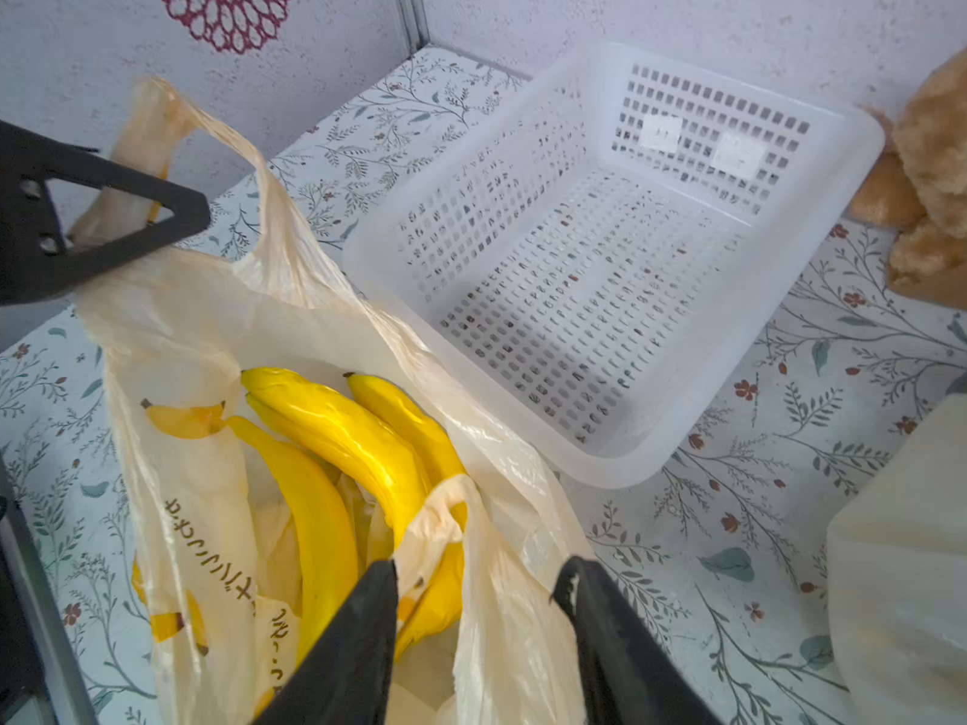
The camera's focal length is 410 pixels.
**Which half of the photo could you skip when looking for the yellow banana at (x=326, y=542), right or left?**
right

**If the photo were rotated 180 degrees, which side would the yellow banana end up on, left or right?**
right

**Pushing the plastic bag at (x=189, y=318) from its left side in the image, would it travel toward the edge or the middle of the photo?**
the middle

